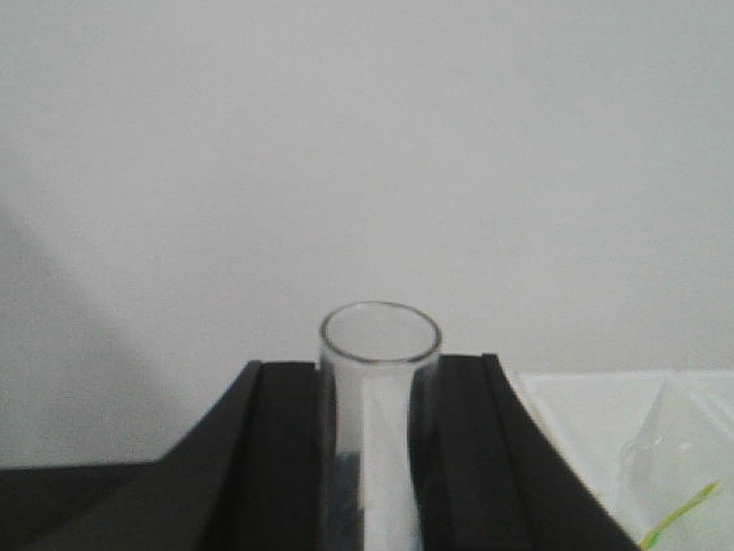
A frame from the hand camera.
At what distance from the camera does the surface at 143,21 appear? (in cm) Return JSON. Answer: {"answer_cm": 55.4}
Estimate the distance that separates the surface at 35,503 and the surface at 305,487. (in cm) Return JSON. Answer: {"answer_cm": 63.8}
Is the surface at 489,212 or the surface at 305,487 the nearer one? Return JSON. Answer: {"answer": "surface at 305,487"}
How far does the camera sit from the surface at 35,503? (in cm) Return JSON. Answer: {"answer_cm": 61.6}
Given 90 centimetres, is the surface at 455,30 nearer the camera than that? Return JSON. Answer: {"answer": true}
